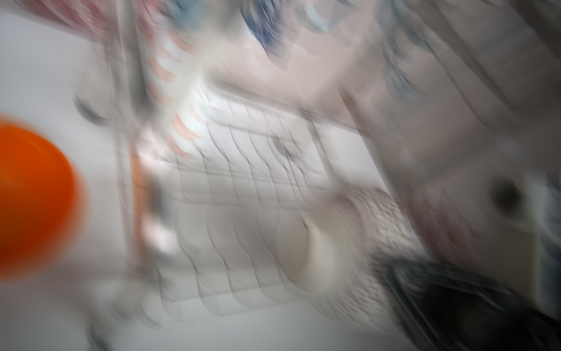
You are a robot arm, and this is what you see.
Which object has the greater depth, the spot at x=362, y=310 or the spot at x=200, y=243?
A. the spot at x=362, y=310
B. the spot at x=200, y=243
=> B
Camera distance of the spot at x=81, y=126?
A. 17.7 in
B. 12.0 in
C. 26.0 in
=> B
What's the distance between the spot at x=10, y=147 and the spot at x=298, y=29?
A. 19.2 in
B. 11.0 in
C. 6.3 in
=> A
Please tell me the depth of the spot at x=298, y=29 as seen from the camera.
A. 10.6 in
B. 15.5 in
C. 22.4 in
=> C
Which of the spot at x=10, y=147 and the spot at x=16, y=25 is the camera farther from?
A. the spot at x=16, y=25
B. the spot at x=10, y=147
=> A
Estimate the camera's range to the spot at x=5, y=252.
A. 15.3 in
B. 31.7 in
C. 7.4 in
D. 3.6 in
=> C
